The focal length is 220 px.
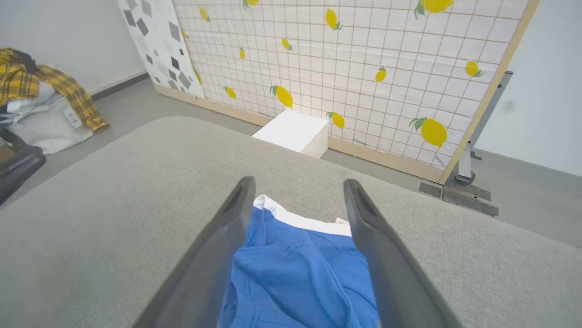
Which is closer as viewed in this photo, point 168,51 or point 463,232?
point 463,232

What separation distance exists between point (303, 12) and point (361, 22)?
0.198 meters

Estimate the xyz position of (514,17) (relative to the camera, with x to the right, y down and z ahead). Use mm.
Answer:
(496, -324, 475)

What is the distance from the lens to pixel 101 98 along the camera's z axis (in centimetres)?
162.6

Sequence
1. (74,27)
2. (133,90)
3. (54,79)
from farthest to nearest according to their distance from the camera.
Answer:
(133,90), (74,27), (54,79)

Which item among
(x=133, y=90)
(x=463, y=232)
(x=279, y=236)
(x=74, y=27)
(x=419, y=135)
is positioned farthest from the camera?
(x=133, y=90)

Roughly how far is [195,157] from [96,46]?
5.765 feet

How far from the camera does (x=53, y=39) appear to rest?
4.274 feet

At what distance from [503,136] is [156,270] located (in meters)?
1.045

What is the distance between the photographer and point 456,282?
24.7cm

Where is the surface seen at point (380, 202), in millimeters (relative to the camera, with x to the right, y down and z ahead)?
(135, 59, 340)

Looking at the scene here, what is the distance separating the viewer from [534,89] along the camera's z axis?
63.8cm

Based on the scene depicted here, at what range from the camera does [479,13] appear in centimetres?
50.4

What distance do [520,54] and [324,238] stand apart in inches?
32.04

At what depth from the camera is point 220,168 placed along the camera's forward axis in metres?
0.413

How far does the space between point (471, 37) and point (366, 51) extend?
0.263 metres

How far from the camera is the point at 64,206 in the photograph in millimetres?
374

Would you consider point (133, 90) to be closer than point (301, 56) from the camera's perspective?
No

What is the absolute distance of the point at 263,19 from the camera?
808mm

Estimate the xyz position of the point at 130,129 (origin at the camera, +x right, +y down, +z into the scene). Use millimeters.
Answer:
(-930, -193, 1273)

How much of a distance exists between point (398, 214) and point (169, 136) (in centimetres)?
49.7

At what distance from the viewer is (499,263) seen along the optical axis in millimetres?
263
